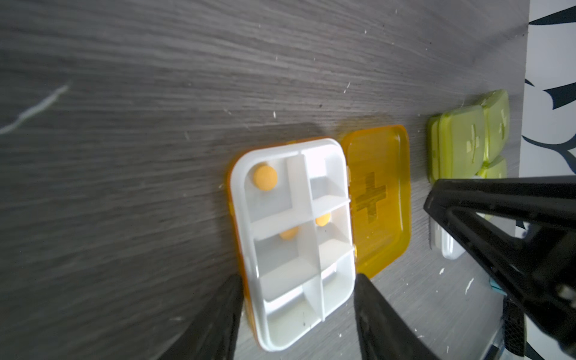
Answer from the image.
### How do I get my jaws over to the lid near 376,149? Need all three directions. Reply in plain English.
The lid near 376,149 is 60 millimeters to the right, 37 millimeters up and 74 millimeters forward.

